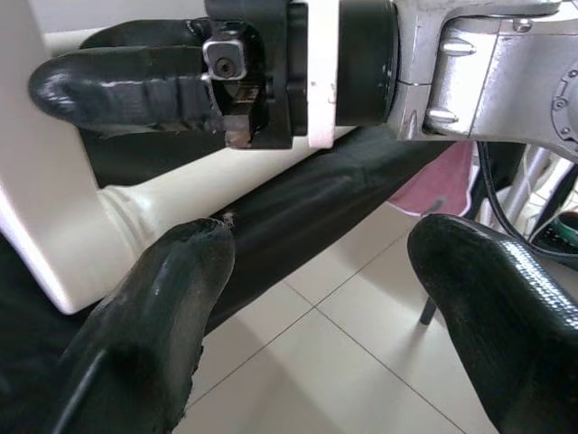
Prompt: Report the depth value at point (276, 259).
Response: Somewhere near 255 millimetres.

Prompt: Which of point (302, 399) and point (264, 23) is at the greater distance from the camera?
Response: Point (302, 399) lies farther out.

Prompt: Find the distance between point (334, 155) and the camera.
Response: 328 millimetres from the camera.

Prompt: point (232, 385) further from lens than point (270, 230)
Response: Yep.

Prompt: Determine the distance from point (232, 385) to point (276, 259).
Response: I'd say 726 millimetres.

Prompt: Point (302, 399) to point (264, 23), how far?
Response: They're about 886 millimetres apart.

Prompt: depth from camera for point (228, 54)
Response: Roughly 103 millimetres.

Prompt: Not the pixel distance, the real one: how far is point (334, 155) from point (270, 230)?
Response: It's about 110 millimetres.

